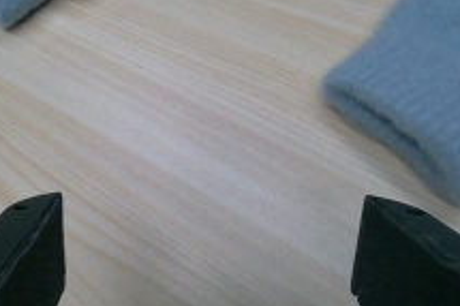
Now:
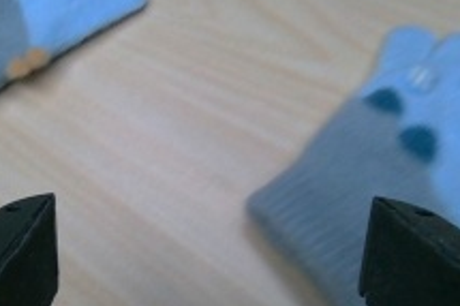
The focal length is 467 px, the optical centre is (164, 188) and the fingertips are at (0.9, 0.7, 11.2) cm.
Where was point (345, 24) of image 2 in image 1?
out of view
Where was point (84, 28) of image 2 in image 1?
out of view
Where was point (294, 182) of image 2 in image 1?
[376, 53]
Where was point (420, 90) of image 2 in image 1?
out of view
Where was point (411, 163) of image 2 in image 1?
out of view
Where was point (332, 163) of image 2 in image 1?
[416, 31]
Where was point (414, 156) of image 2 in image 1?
out of view
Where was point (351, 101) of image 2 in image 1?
out of view
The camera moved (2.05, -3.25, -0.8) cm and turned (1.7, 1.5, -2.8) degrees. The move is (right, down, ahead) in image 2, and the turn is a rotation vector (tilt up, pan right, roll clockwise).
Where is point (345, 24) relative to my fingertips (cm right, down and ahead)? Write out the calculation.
Same point in image 1: out of view, so can't triangulate
Depth by eye ≈ 20.5 cm
Right of the camera = (x - centre x) * depth / focal length = (345 - 164) * 20.5 / 467 = 7.9 cm
Down from the camera = (y - centre y) * depth / focal length = (24 - 188) * 20.5 / 467 = -7.2 cm
Offset = (right, down, depth) - fingertips = (7.9, -7.2, 20.5) - (0.9, 0.7, 11.2) = (7.0, -7.9, 9.3) cm
Would the fingertips close on that exact spot? no
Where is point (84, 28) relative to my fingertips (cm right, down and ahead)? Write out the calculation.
Same point in image 1: out of view, so can't triangulate
Depth by eye ≈ 21.3 cm
Right of the camera = (x - centre x) * depth / focal length = (84 - 164) * 21.3 / 467 = -3.6 cm
Down from the camera = (y - centre y) * depth / focal length = (28 - 188) * 21.3 / 467 = -7.3 cm
Offset = (right, down, depth) - fingertips = (-3.6, -7.3, 21.3) - (0.9, 0.7, 11.2) = (-4.5, -8.0, 10.1) cm
Would the fingertips close on that exact spot? no
